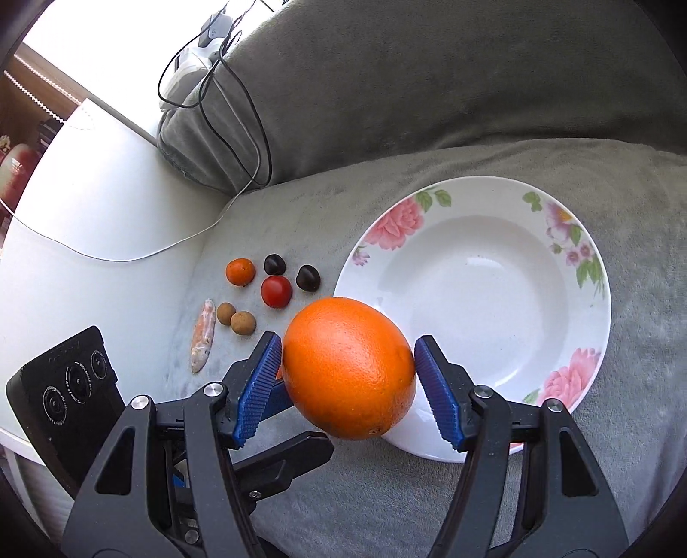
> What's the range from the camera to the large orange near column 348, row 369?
I'd say 10.3 centimetres.
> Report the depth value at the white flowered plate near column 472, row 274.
I'd estimate 16.3 centimetres.
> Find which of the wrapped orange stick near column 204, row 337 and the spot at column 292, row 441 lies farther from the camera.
The more distant is the wrapped orange stick near column 204, row 337.
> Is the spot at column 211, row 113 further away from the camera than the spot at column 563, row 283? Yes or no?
yes
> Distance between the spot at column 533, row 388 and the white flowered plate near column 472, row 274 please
About 8.6 centimetres.
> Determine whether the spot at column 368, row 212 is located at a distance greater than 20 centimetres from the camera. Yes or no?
yes
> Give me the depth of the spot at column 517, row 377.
Somewhere near 11.7 centimetres.
